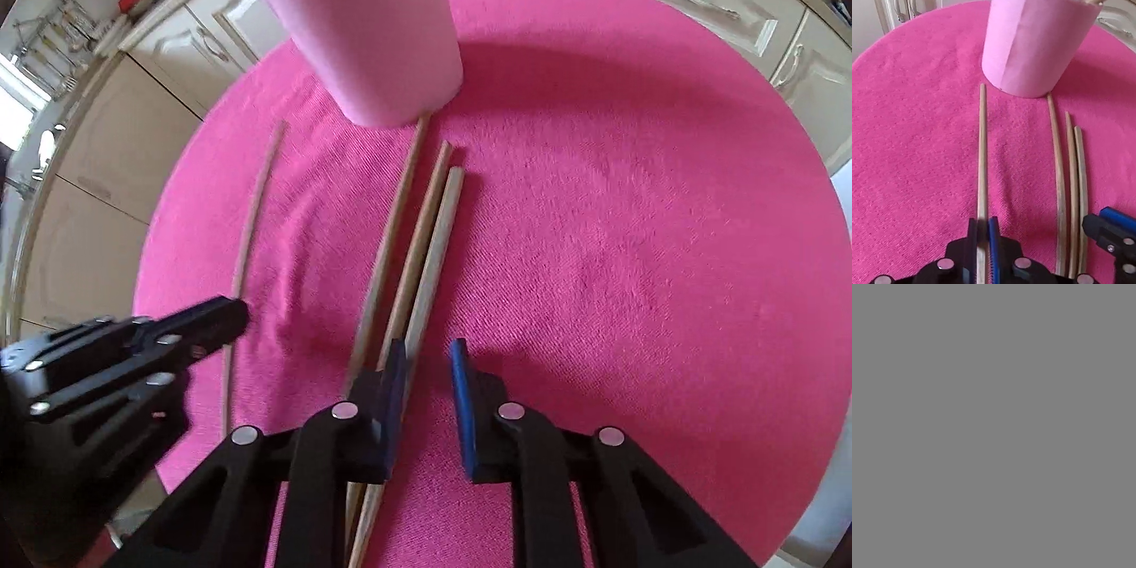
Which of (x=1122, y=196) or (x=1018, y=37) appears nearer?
(x=1018, y=37)

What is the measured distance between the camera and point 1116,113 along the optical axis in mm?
208

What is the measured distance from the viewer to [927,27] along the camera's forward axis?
220mm

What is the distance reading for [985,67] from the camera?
0.616 ft

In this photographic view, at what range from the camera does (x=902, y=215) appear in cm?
12.9

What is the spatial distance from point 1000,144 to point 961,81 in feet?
0.242

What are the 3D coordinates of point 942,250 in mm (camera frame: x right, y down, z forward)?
(-35, 75, 123)

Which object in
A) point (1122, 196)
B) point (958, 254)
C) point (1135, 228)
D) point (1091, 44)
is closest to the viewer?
point (958, 254)

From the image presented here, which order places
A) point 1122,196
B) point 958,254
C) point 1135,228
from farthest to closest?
point 1122,196, point 1135,228, point 958,254

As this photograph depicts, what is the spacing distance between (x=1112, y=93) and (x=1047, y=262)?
21.0 cm

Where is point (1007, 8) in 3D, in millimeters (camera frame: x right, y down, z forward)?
(11, -92, 117)

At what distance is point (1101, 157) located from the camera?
0.582 feet

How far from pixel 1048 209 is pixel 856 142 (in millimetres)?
171

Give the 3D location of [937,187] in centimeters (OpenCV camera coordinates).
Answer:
(-4.1, 3.3, 14.2)

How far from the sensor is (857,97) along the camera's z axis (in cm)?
16.5

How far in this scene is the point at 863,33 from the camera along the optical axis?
0.495 metres

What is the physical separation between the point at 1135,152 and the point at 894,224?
0.819 feet

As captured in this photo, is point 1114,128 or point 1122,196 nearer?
point 1122,196

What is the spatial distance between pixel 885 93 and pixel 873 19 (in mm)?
520

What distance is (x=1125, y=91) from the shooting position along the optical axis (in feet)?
0.758

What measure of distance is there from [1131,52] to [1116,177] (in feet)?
0.936

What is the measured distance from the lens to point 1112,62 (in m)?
0.254

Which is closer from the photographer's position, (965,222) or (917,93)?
(965,222)
